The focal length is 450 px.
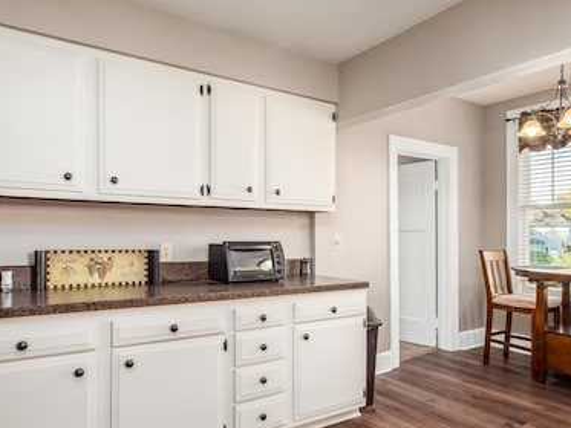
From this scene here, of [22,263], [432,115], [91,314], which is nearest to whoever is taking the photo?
[91,314]

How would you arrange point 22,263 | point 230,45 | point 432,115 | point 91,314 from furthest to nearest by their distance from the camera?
point 432,115 → point 230,45 → point 22,263 → point 91,314

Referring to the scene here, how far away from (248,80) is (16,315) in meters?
1.89

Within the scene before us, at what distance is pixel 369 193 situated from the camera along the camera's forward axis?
377cm

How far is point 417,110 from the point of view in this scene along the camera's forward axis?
166 inches

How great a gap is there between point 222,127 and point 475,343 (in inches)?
137

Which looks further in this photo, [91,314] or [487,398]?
[487,398]

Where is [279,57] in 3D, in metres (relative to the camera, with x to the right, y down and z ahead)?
(-0.04, -1.05, 3.05)

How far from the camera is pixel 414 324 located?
15.4 ft

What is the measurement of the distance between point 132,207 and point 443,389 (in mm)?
2607

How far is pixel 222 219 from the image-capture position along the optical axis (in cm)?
301

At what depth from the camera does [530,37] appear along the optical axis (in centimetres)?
215

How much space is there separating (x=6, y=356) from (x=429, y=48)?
2657mm

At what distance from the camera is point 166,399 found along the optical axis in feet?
6.89

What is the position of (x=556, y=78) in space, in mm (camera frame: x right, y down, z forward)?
(2402, -1193, 3991)

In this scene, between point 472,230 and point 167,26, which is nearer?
point 167,26

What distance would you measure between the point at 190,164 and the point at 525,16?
189 centimetres

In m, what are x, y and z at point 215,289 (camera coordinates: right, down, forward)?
(-0.38, 0.41, 2.38)

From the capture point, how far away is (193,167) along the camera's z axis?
2.65 metres

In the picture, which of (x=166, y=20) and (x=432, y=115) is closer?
(x=166, y=20)

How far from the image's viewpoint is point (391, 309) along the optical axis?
3813mm

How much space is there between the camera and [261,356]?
240 centimetres

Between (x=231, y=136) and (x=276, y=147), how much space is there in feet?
1.06
